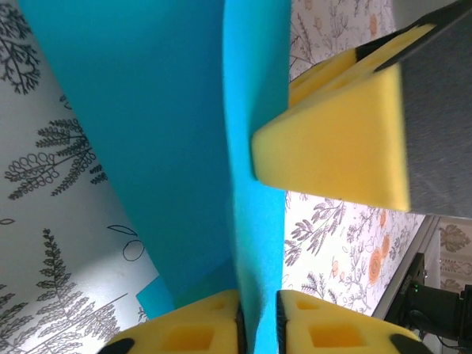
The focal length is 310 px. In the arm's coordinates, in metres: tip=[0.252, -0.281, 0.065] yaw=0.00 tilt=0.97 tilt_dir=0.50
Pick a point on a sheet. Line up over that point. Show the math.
Sheet: at (150, 119)
Where the gripper would land: (219, 290)
Gap right in the image ≈ -0.019 m
Gap up in the image ≈ 0.057 m
Image right, in the arm's axes = (cos(yaw), sin(yaw)) = (cos(0.00), sin(0.00)) = (1.000, 0.000)
Image up, in the arm's axes = (-sin(yaw), cos(yaw)) = (0.000, 1.000)
Move = gap right · image right + gap up · image up = -0.019 · (1.000, 0.000) + 0.057 · (0.000, 1.000) = (-0.019, 0.057) m
Goal = tip + move = (0.252, -0.281) + (-0.019, 0.057) = (0.233, -0.224) m
Distance to move = √((-0.019)² + 0.057²) = 0.060 m
Already lined up (within 0.02 m)? 0.060 ≥ 0.02, so no
